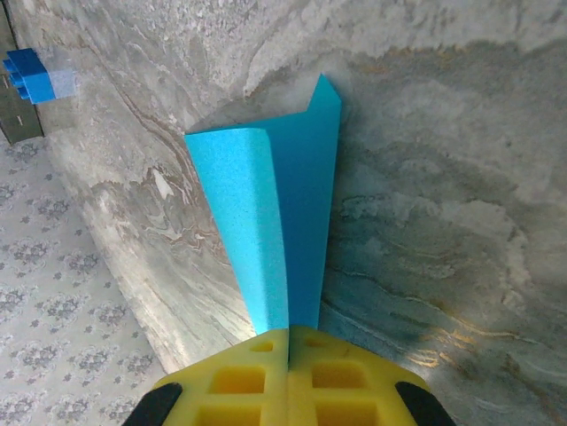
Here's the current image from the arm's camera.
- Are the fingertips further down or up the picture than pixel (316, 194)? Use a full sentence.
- The fingertips are further down in the picture.
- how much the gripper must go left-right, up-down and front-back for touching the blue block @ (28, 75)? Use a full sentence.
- The three-part move needed to put the fingertips on the blue block @ (28, 75) is 21.5 cm left, 5.4 cm up and 24.0 cm forward.
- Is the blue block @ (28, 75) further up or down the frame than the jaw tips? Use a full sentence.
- The blue block @ (28, 75) is further up in the frame.
